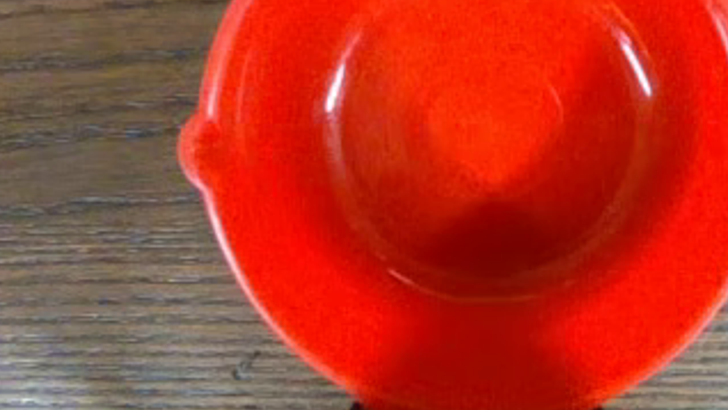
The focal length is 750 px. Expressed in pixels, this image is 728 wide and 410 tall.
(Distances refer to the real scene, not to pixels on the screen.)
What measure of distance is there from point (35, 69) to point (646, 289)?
9.2 cm

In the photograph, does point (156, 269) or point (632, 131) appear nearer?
point (632, 131)

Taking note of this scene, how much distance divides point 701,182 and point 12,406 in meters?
0.104

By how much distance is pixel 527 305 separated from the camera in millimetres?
95

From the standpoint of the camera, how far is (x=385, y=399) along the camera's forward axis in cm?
8.4

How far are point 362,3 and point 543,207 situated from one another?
0.115 ft

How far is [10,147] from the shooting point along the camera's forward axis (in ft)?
0.389

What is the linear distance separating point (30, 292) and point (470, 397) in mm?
70

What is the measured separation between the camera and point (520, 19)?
92 millimetres

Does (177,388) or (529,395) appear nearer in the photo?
(529,395)

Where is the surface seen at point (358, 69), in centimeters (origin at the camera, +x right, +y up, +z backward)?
(0.0, 1.7, -9.7)

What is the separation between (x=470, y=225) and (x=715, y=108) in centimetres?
3.5

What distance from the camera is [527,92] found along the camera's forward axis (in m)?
0.094

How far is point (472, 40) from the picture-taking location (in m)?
0.094

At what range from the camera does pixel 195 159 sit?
0.278 ft

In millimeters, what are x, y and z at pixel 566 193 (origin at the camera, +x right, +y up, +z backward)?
(27, 1, -96)

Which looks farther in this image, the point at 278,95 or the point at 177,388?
the point at 177,388

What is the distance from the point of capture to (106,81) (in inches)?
4.52

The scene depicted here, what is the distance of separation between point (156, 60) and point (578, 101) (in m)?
0.061

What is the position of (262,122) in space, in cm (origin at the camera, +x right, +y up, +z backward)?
(-1.2, 1.0, -9.1)

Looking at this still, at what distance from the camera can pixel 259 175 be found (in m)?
0.090
